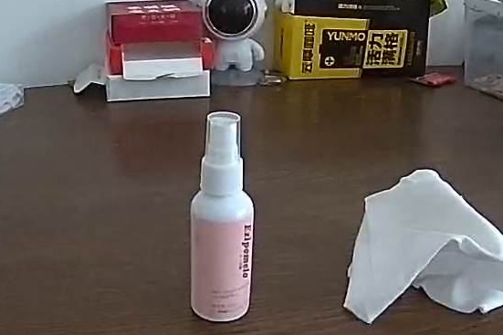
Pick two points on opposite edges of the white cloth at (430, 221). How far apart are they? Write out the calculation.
Real size: about 8.0 cm
Opposite edges: (426, 170), (438, 302)
Size in the image = sqrt((438 - 426)^2 + (302 - 170)^2) = 133 px
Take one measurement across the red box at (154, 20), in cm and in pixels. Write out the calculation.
Real size: about 10.3 cm
Opposite edges: (108, 23), (200, 19)
Size in the image = sqrt((200 - 108)^2 + (23 - 19)^2) = 92 px
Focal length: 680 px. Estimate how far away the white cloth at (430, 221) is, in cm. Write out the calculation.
Distance = focal length * real size / size in the image = 680 * 8.0 / 133 = 40.9 cm
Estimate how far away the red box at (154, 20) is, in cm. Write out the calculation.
Distance = focal length * real size / size in the image = 680 * 10.3 / 92 = 76.1 cm
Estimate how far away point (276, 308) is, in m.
0.39
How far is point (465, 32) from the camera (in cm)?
87.2
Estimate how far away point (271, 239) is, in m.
0.47
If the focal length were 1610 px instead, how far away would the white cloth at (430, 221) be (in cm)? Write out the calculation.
Distance = focal length * real size / size in the image = 1610 * 8.0 / 133 = 96.8 cm
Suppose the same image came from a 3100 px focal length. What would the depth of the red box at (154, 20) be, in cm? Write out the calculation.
Distance = focal length * real size / size in the image = 3100 * 10.3 / 92 = 347.1 cm
